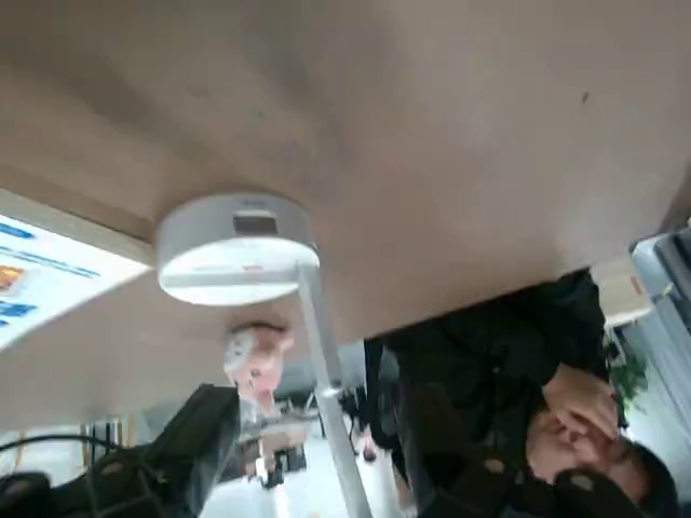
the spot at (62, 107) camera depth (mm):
192
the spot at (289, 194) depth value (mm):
296
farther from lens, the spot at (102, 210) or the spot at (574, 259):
spot at (574, 259)
